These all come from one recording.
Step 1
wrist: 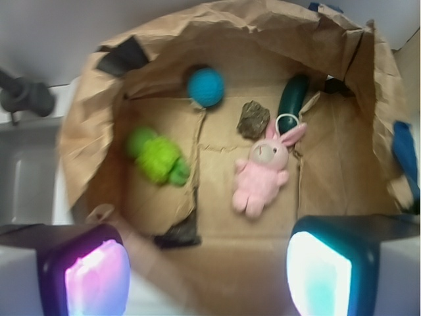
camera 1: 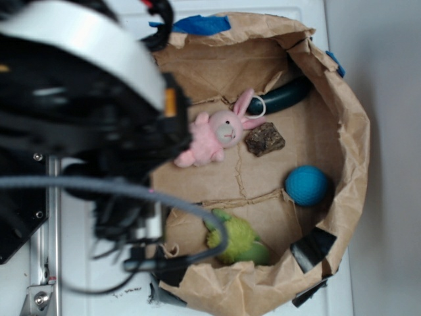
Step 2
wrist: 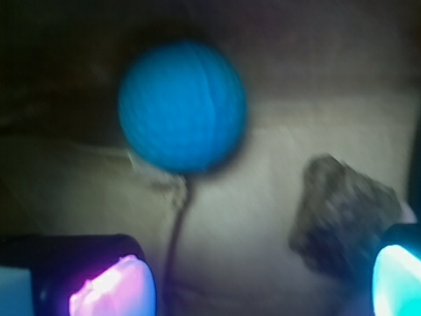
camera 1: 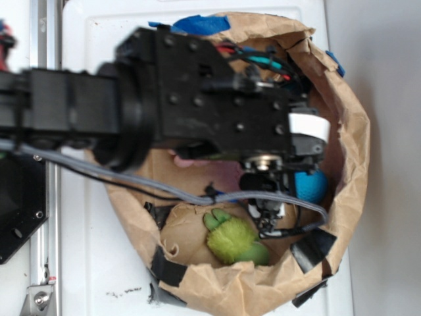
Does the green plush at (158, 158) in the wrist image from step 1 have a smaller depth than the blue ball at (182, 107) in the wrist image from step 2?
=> No.
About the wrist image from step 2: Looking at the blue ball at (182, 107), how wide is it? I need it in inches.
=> 1.6 in.
